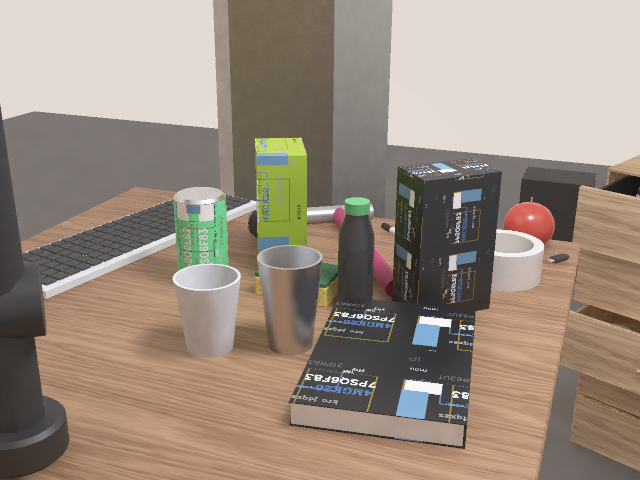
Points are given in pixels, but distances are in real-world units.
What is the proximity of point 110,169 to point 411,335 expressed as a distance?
14.653 ft

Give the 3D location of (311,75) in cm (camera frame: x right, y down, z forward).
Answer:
(-2.4, -46.0, 217.9)

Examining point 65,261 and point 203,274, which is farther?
point 65,261

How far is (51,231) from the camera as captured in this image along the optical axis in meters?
1.207

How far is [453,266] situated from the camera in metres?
0.916

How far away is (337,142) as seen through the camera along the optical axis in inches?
89.02

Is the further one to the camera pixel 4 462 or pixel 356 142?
pixel 356 142

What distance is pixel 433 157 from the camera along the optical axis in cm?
536.2

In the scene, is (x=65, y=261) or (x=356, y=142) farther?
(x=356, y=142)

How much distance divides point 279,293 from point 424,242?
18.5cm

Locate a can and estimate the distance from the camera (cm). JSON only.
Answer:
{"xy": [200, 227], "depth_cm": 97.0}

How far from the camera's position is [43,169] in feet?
16.456

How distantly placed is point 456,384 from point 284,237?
36.6 cm

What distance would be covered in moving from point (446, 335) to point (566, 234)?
2.735m

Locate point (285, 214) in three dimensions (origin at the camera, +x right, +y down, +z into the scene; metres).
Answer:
(-0.045, -0.033, 1.022)

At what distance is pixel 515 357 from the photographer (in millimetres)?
847

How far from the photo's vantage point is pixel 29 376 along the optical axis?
647 millimetres

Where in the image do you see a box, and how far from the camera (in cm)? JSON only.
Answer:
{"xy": [446, 233], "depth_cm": 89.6}

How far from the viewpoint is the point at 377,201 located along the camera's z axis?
9.028 ft
